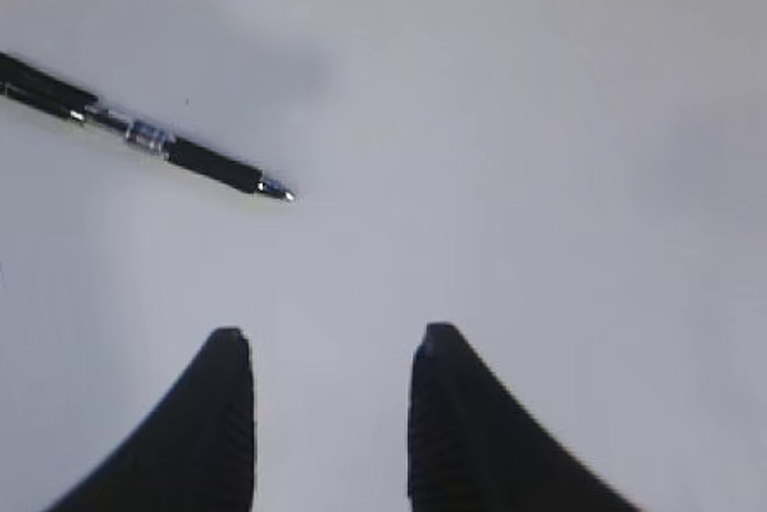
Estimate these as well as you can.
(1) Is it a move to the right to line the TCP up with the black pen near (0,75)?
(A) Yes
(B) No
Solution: B
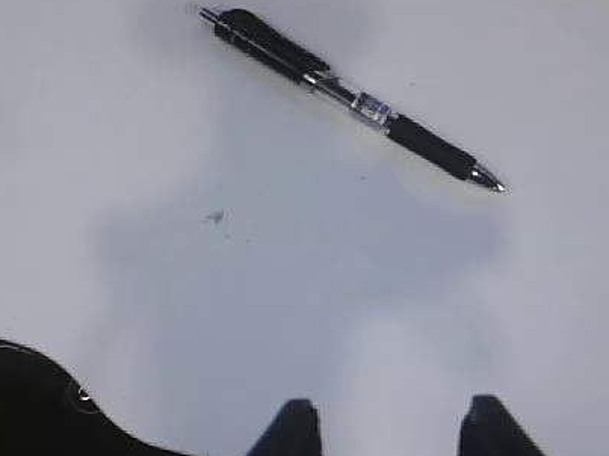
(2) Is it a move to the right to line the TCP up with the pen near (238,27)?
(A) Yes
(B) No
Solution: B
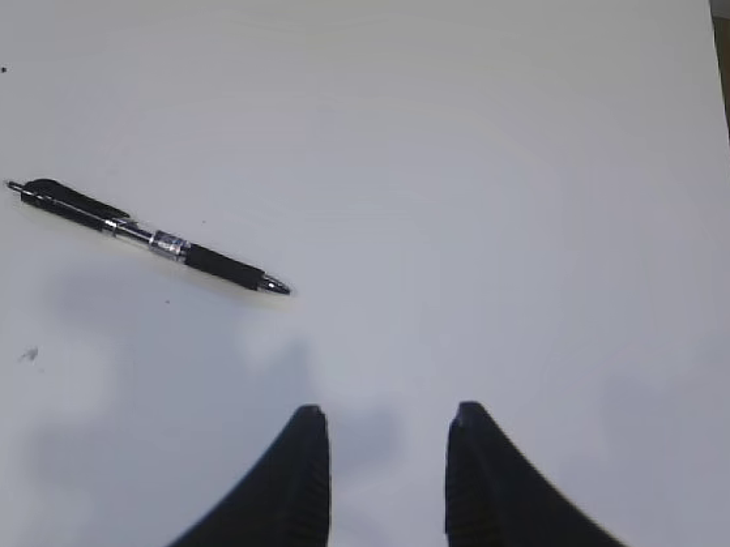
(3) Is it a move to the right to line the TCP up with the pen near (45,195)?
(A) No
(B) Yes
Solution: A
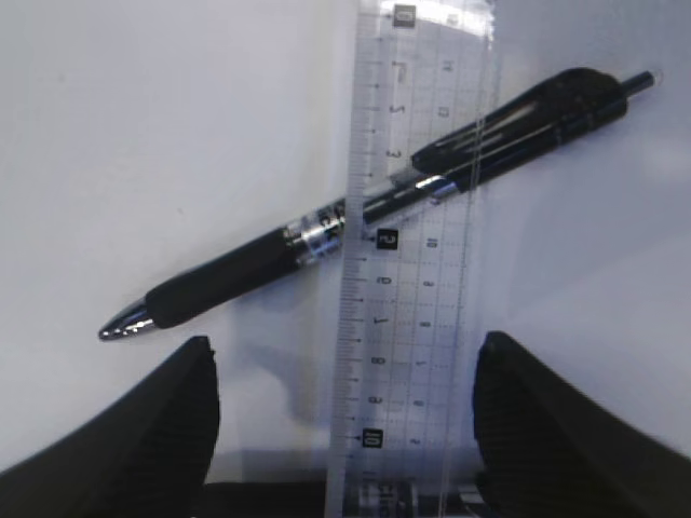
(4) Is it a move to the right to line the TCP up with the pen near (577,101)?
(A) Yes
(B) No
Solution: A
